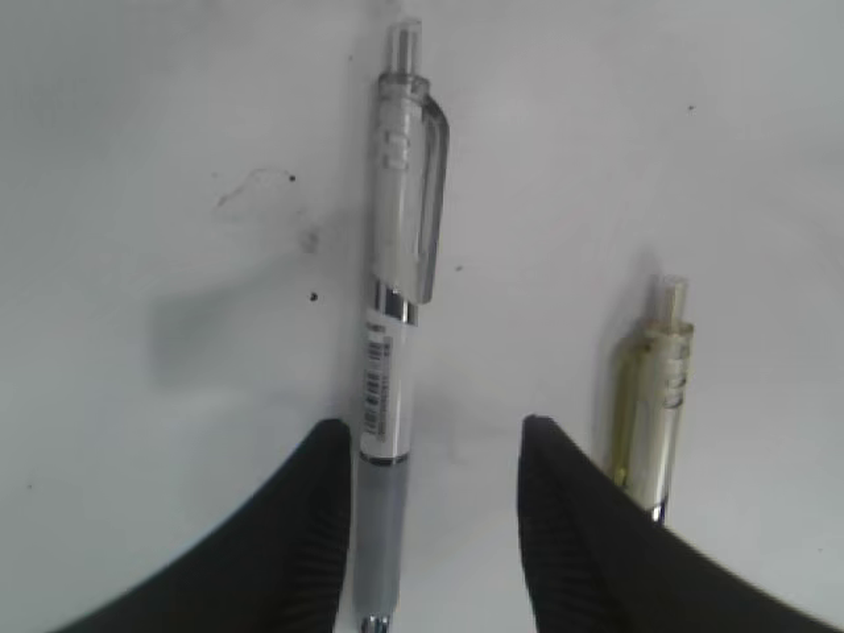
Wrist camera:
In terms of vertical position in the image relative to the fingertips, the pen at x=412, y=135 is further up.
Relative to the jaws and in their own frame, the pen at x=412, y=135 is 5 mm left, 55 mm up and 37 mm forward.
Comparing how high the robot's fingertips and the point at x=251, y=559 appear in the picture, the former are higher.
